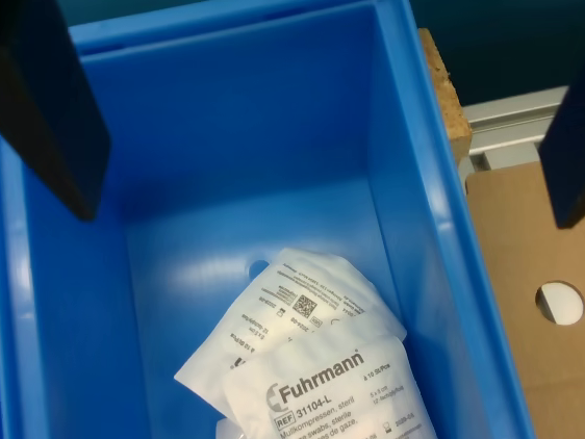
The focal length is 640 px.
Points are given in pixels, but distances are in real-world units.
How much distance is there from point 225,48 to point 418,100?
7.3 centimetres

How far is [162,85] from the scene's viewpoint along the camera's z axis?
25.1 cm

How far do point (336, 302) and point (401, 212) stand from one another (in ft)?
0.159

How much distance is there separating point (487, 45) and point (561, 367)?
0.664 feet

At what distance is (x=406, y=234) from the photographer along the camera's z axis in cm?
25.8

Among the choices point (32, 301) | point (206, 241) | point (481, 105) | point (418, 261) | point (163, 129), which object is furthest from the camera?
point (481, 105)

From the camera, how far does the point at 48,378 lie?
0.659 feet

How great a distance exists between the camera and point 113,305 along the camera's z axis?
0.285m

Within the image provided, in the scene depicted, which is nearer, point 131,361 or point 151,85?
point 151,85

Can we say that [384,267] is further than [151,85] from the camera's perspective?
Yes

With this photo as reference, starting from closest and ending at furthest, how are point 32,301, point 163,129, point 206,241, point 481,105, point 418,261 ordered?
point 32,301, point 418,261, point 163,129, point 206,241, point 481,105

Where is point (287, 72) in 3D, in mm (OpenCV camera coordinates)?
(-2, -60, 260)

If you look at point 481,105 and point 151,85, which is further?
point 481,105

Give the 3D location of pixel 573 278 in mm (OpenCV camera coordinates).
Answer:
(150, 31, 343)

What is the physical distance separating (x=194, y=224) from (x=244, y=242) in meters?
0.028

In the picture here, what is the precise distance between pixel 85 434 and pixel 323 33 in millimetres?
166

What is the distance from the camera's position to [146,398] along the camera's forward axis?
30.3cm

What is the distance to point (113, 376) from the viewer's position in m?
0.265

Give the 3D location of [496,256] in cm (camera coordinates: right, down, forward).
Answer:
(11.2, 2.0, 35.3)

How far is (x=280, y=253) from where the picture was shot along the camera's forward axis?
30.0 centimetres

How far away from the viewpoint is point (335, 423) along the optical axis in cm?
24.1

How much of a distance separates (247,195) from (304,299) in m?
0.081

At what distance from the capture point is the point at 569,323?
0.332m
